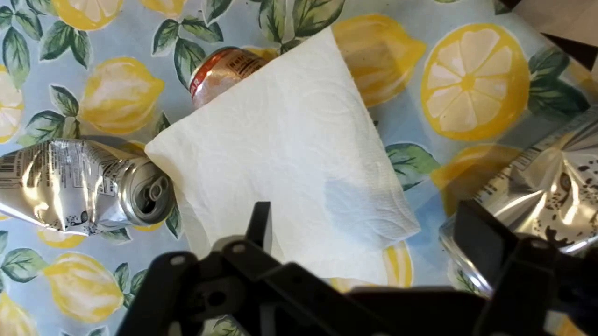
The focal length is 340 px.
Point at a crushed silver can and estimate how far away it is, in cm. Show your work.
Pixel: (81, 188)
Edge pixels: (84, 233), (89, 140)
Apparent span = √((89 − 84)² + (233 − 140)²) = 93 px
Real span ≈ 8.3 cm
Distance from the camera = focal length × real span ÷ apparent span = 340 × 8.3 ÷ 93 = 30.3 cm
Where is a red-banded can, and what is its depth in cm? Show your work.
Pixel: (231, 63)
Edge pixels: (189, 91), (250, 51)
Apparent span = √((250 − 189)² + (91 − 51)²) = 73 px
Real span ≈ 5.2 cm
Distance from the camera = focal length × real span ÷ apparent span = 340 × 5.2 ÷ 73 = 24.2 cm
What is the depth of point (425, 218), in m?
0.261
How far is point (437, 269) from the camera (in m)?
0.263
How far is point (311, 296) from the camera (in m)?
0.085
